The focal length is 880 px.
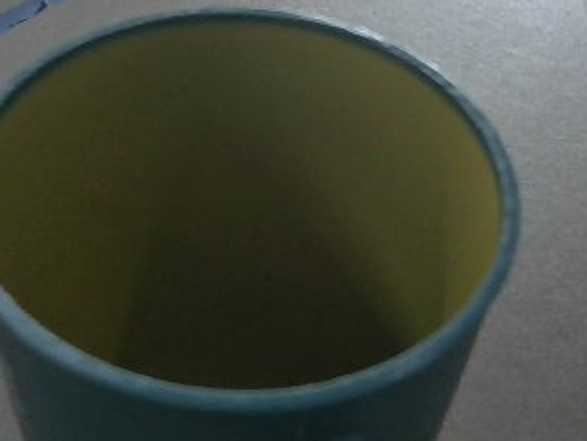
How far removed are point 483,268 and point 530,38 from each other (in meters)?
0.223

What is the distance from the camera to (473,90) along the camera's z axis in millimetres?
310

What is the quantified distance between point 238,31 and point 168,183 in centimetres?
3.5

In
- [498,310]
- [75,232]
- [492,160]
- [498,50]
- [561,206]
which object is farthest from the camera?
[498,50]

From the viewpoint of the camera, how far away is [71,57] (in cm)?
14.6

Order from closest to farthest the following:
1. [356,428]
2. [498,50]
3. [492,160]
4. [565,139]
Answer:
1. [356,428]
2. [492,160]
3. [565,139]
4. [498,50]

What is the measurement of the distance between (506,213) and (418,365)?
0.031 meters

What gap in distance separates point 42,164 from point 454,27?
0.224 m

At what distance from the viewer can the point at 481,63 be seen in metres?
0.323

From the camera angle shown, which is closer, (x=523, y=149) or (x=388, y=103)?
(x=388, y=103)

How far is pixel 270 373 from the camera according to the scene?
0.675 feet

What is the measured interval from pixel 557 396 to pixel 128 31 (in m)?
0.140

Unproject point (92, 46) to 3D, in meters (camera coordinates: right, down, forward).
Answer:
(-0.034, -0.029, 0.148)

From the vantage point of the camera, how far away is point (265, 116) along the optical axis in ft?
0.544

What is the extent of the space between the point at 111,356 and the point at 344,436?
9.6 centimetres

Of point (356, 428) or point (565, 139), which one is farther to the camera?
point (565, 139)

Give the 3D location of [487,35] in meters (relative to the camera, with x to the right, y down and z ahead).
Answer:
(0.074, -0.071, 0.336)

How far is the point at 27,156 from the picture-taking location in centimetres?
14.8

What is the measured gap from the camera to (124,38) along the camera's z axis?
151mm

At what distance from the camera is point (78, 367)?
0.356 ft

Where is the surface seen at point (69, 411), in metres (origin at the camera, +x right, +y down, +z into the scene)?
(-0.030, 0.025, 0.117)

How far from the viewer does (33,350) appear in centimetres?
11.2

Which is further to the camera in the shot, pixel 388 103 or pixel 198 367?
pixel 198 367
